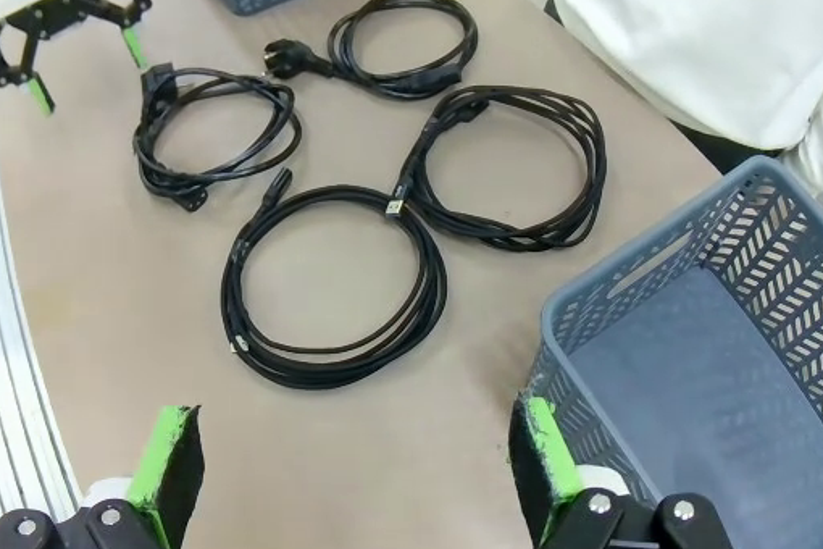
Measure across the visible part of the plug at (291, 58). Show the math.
True size ≈ 5.3 cm
Endpoints: (263, 61), (318, 57)
Size in the image = sqrt((318 - 263)^2 + (61 - 57)^2) = 55 px
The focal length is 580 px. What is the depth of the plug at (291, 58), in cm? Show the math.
Distance from the camera = focal length * true size / size in the image = 580 * 5.3 / 55 = 55.9 cm
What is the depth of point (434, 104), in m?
0.527
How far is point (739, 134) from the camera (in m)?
0.451
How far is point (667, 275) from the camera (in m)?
0.388
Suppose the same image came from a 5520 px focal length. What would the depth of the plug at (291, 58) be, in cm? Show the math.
Distance from the camera = focal length * true size / size in the image = 5520 * 5.3 / 55 = 531.9 cm
